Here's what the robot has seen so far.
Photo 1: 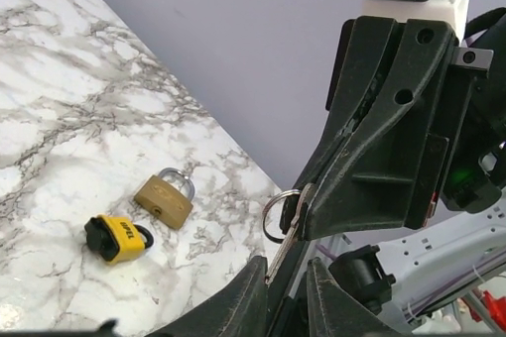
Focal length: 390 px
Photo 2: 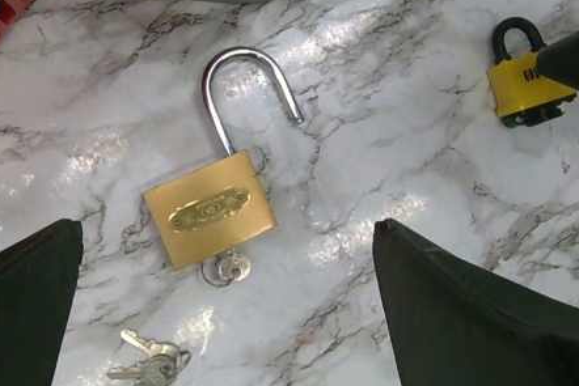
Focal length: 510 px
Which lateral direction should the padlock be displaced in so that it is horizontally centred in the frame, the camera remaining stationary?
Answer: left
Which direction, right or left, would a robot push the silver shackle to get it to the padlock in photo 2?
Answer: right
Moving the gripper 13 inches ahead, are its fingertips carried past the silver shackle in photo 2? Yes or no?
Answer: yes
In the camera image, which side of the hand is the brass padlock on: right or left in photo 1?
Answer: left
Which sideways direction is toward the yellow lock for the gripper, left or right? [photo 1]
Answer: left
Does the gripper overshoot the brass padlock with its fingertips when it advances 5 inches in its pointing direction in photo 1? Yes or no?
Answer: no
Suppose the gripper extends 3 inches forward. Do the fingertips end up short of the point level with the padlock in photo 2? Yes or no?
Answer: yes
